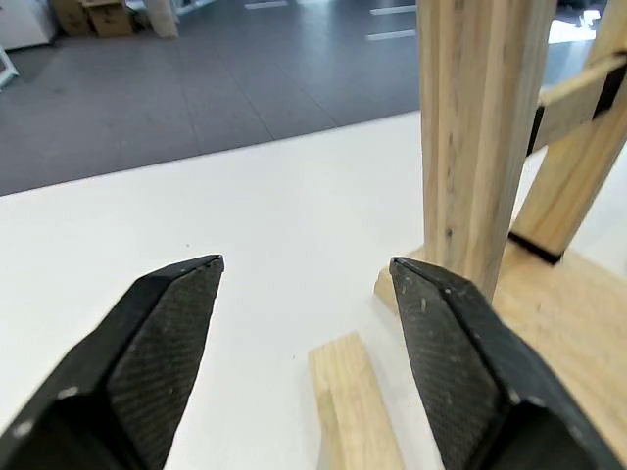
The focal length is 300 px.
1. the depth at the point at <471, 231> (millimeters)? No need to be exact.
138 mm.
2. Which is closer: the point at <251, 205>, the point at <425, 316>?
The point at <425, 316>.
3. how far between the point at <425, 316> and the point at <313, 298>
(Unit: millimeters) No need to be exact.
178 mm.
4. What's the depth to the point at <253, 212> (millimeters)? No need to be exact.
330 mm.
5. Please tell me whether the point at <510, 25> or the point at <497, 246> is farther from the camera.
The point at <497, 246>.
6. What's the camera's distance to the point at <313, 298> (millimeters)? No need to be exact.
247 mm.
